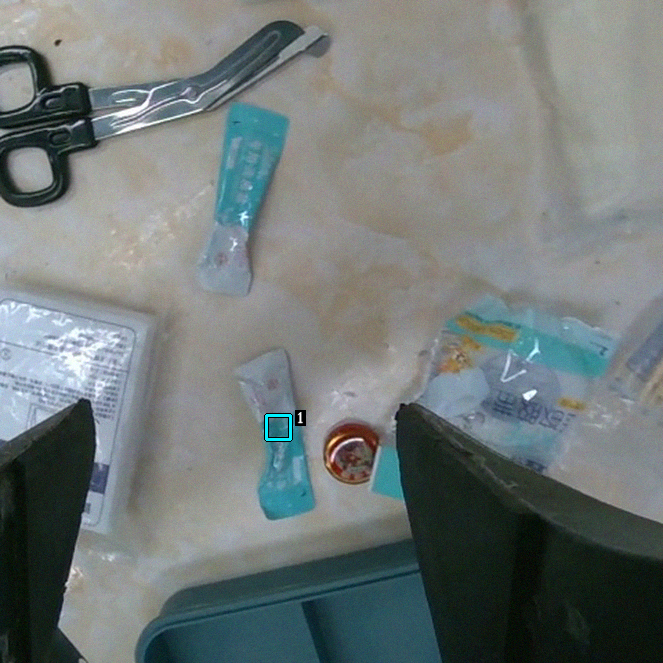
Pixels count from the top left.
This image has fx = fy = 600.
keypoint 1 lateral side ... Right.
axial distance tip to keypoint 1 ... 5.5 cm.
